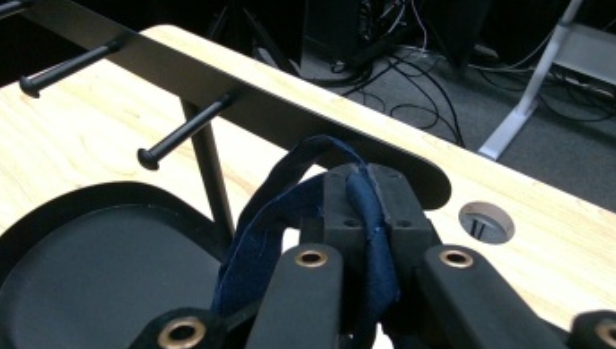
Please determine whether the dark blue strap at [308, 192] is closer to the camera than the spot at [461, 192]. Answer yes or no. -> yes
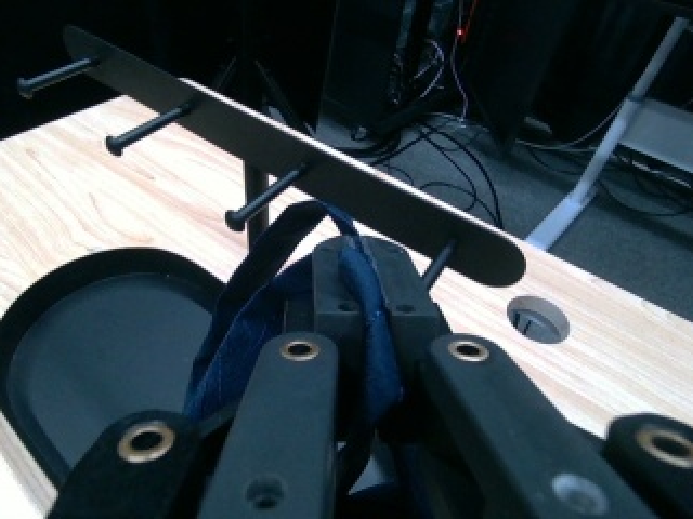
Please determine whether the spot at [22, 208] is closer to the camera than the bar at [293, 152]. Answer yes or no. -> no
